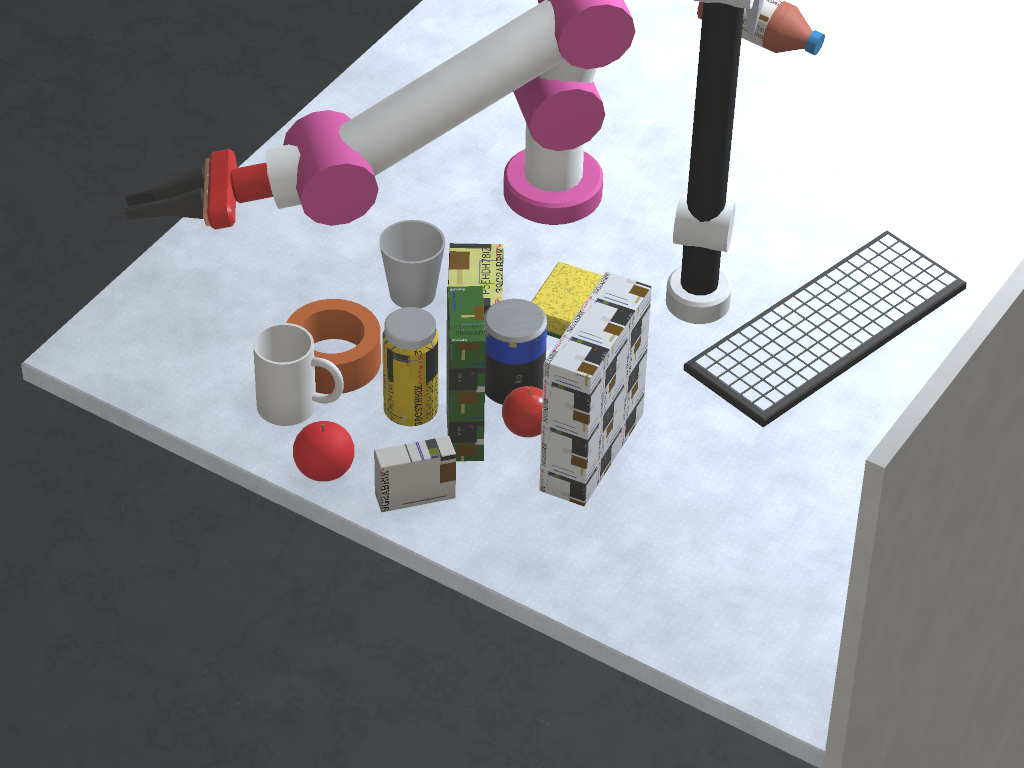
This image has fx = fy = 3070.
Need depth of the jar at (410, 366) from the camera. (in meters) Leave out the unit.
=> 3.48
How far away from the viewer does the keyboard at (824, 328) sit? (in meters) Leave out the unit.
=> 3.66
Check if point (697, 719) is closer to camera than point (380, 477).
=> No
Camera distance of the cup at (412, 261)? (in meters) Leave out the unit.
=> 3.71
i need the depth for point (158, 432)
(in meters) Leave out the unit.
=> 3.54
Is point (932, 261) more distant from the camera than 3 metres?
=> Yes
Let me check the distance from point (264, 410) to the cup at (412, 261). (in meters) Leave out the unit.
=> 0.30
